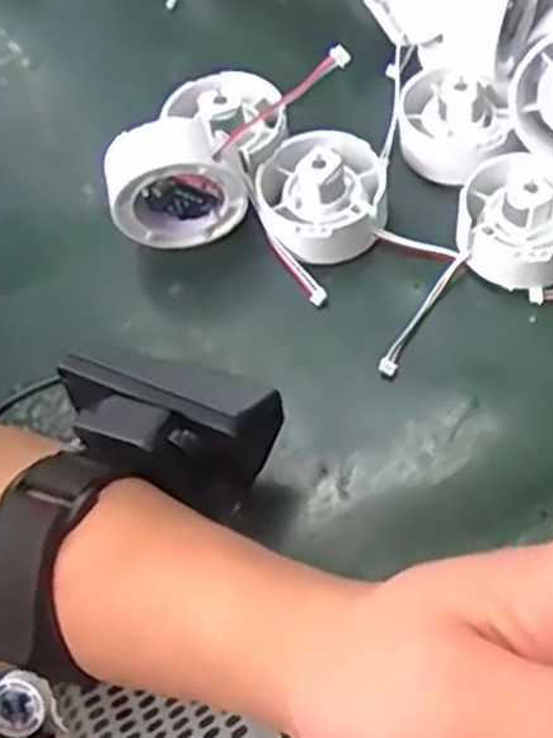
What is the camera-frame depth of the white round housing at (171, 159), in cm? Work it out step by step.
Edge pixels: (105, 183), (247, 183)
Actual size across the view ~ 6.0 cm
Size in the image = 247 - 105 = 142 px
Focal length ~ 870 px
Depth = focal length * actual size / size in the image = 870 * 6.0 / 142 = 36.8 cm
